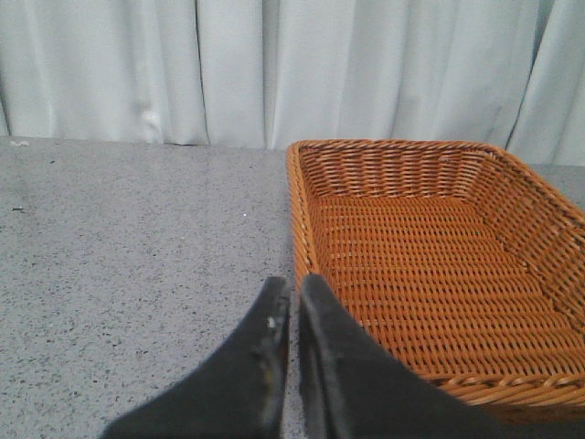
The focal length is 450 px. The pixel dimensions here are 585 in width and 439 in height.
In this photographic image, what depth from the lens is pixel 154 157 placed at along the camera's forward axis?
59.8cm

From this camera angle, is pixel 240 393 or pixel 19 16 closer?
pixel 240 393

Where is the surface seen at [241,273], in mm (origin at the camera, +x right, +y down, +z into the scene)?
(-44, 62, 386)

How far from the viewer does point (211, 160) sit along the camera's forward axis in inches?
23.72

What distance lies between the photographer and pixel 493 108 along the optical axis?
605 mm

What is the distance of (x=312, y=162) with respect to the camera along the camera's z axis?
1.602 feet

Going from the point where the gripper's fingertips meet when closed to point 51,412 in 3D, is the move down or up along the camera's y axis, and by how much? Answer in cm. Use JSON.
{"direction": "down", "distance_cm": 8.8}

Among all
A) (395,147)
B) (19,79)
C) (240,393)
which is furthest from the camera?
(19,79)

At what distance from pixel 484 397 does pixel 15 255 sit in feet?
1.24

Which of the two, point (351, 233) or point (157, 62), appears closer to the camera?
point (351, 233)

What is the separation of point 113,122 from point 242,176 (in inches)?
8.38

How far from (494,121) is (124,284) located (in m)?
0.51

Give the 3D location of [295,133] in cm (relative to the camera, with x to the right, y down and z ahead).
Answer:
(0.4, -9.6, 64.1)

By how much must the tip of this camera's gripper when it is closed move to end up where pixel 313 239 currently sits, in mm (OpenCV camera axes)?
(14, -6, 201)

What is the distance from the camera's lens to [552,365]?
0.980ft

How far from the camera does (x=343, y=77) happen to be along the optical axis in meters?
0.59

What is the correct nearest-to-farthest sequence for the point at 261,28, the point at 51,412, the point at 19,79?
the point at 51,412 < the point at 261,28 < the point at 19,79

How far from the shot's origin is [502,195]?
18.13 inches

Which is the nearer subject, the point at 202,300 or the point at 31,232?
the point at 202,300

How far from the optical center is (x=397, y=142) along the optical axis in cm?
50.1

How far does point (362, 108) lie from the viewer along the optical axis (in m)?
0.62

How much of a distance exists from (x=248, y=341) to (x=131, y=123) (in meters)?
0.61

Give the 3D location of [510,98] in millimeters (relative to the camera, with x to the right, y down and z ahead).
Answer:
(288, -136, 602)

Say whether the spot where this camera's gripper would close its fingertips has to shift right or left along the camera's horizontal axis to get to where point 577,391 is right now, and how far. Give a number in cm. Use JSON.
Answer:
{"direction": "right", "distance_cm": 13.4}

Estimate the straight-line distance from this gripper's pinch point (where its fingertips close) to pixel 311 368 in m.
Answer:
0.03

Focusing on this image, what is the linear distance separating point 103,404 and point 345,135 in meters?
0.47

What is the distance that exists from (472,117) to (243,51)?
12.45 inches
